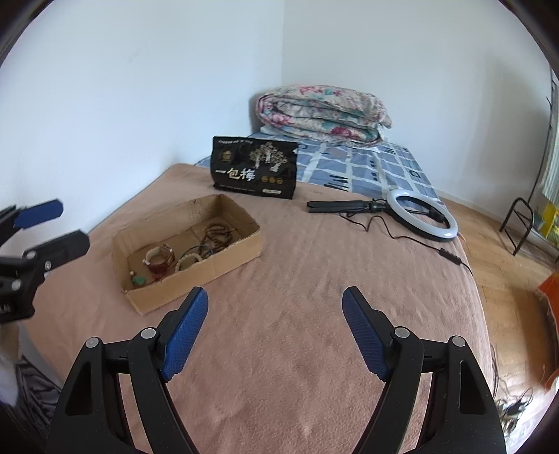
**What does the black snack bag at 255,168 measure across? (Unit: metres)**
0.149 metres

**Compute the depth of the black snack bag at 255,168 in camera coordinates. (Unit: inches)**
21.4 inches

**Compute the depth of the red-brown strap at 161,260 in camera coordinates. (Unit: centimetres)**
37.2 centimetres

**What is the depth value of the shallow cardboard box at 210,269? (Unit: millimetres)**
328 millimetres

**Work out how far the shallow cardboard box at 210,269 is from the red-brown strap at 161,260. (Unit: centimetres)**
12.5 centimetres

